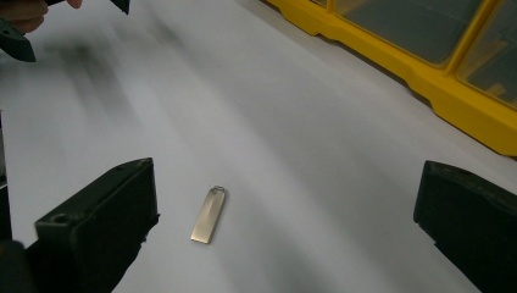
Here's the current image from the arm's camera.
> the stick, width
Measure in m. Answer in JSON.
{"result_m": 0.013}
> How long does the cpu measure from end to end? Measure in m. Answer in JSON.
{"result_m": null}
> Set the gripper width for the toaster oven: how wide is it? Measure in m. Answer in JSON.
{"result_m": null}
